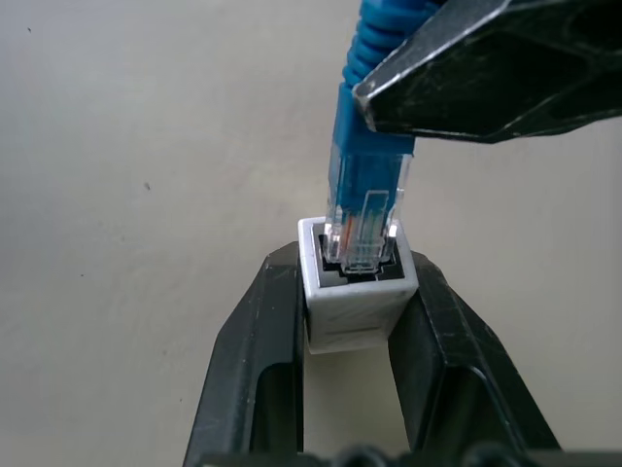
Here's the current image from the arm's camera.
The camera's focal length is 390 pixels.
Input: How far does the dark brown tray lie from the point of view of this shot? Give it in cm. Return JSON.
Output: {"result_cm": null}
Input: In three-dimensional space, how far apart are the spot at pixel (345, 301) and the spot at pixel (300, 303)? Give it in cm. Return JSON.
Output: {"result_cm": 0.8}
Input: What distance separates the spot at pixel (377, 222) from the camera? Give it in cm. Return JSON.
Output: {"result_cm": 6.6}
